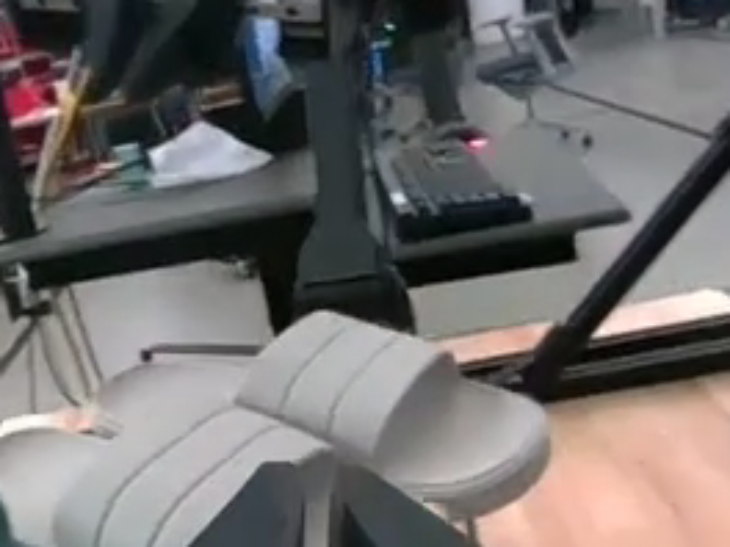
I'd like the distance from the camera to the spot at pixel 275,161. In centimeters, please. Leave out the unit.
137.2
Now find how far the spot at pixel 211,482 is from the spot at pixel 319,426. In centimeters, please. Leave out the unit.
6.1
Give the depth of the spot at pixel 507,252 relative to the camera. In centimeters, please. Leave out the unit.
110.1
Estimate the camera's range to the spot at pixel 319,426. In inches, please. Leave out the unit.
14.9
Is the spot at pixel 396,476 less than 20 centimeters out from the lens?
No.
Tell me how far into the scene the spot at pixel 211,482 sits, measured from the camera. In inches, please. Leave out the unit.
13.1
